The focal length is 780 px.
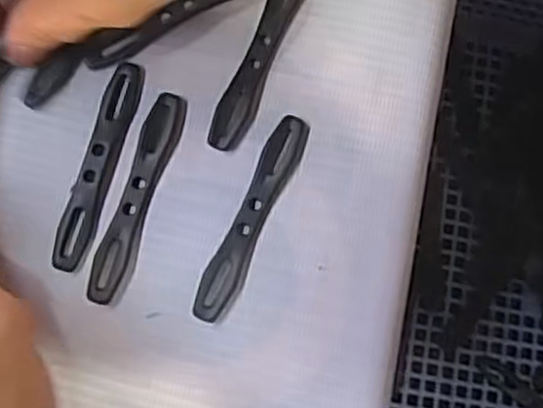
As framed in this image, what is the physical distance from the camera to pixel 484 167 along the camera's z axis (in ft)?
1.332

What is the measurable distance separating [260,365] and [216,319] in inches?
0.76

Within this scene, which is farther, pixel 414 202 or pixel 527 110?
pixel 527 110

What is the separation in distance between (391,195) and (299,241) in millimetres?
33

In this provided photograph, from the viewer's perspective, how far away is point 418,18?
0.838 feet

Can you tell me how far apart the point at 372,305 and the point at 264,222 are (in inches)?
1.67

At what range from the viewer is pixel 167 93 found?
0.255 m

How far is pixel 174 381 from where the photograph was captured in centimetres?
24.9

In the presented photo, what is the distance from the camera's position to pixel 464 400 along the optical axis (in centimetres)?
38.9

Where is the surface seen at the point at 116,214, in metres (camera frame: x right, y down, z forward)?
(-0.049, 0.003, 0.251)

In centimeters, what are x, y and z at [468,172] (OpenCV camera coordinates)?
(10.2, -1.7, 40.4)

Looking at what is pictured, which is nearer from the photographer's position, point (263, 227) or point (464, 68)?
point (263, 227)

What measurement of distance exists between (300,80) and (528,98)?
0.206 metres

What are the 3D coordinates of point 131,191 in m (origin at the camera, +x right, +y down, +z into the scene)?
(-0.045, -0.004, 0.251)

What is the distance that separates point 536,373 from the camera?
0.394 meters

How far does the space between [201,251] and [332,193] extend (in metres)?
0.046

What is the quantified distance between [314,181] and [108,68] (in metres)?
0.078

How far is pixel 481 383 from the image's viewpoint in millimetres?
391

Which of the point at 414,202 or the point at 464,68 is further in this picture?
the point at 464,68

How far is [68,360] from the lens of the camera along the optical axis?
0.824 ft

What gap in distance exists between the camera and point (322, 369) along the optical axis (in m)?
0.246
